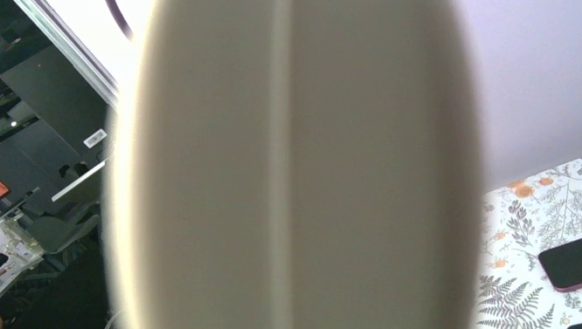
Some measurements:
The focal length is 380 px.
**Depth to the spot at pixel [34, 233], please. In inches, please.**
118

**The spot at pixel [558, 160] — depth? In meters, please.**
0.69

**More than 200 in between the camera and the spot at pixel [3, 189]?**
no

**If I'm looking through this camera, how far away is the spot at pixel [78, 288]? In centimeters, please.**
141

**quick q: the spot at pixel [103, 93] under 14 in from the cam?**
no

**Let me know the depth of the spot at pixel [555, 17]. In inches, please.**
22

